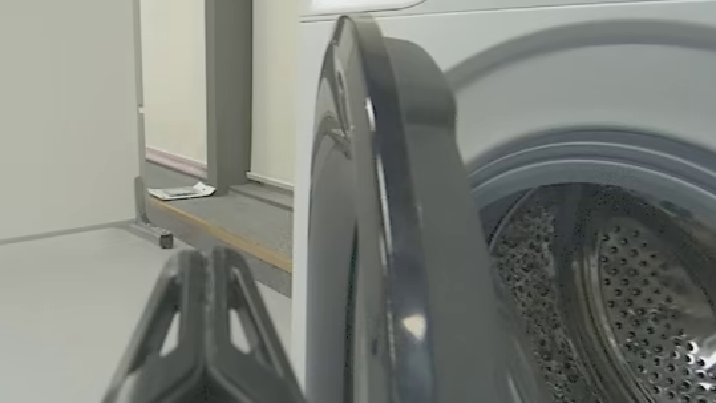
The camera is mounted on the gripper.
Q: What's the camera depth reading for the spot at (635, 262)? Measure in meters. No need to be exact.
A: 0.7
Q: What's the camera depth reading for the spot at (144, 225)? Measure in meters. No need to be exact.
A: 2.2
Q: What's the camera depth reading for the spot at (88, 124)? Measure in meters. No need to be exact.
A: 2.0
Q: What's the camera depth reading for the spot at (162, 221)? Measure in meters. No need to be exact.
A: 2.2
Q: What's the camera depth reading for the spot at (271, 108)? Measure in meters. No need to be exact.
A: 2.3
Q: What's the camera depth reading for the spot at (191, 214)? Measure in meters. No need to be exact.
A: 2.1
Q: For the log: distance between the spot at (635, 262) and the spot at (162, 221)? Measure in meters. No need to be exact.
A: 1.8
